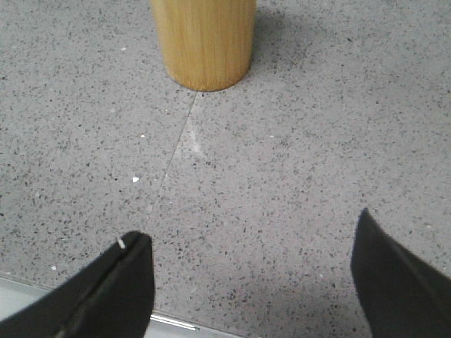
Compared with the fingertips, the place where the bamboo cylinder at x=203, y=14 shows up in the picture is higher.
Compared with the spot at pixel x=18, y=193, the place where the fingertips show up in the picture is lower.
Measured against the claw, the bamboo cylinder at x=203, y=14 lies left.
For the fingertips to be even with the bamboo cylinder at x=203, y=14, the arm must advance 18 centimetres.
